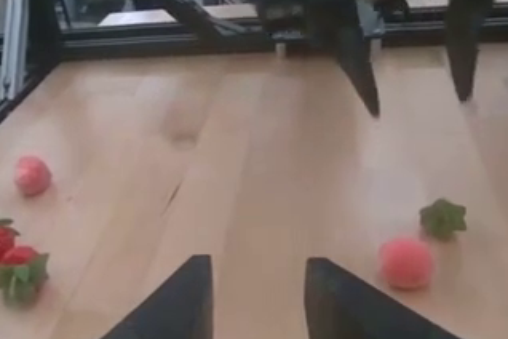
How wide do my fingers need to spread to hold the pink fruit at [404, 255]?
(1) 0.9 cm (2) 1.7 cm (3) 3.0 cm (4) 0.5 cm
3
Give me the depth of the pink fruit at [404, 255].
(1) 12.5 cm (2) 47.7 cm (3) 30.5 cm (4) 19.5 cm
3
